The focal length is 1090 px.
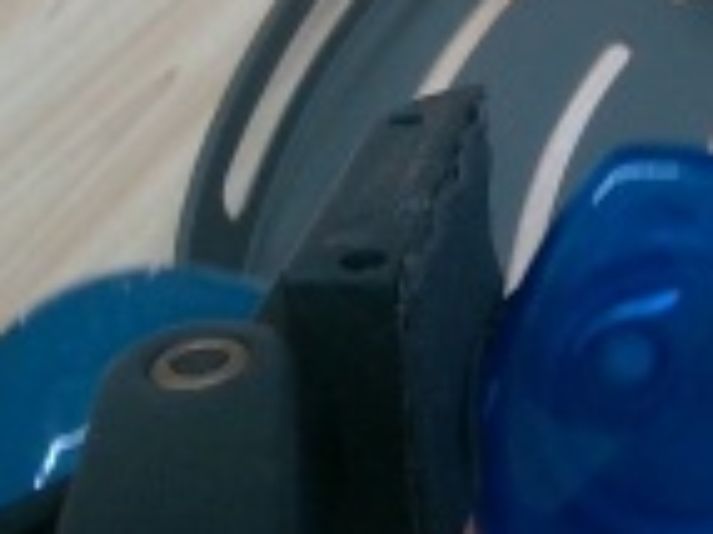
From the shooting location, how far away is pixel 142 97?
324 mm

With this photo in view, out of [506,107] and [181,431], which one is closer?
[181,431]

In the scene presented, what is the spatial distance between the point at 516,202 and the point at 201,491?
0.722 ft

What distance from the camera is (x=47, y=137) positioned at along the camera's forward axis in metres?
0.33

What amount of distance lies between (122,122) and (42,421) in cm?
22.9

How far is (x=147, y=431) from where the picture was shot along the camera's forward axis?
0.07 m

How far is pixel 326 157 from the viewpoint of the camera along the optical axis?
0.968 ft

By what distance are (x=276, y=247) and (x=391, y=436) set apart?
206 millimetres

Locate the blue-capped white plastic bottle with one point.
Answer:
[690, 421]

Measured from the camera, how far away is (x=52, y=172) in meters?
0.32

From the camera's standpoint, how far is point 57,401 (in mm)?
105

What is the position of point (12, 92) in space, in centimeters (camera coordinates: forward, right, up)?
(33.6, -9.5, 5.1)

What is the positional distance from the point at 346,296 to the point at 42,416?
38mm

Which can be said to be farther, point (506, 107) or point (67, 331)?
point (506, 107)

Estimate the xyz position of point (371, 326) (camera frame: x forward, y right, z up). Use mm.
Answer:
(79, 1, -4)

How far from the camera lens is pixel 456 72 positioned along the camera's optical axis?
0.30 meters

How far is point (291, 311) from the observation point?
80mm

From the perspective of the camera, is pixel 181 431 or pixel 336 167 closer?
pixel 181 431
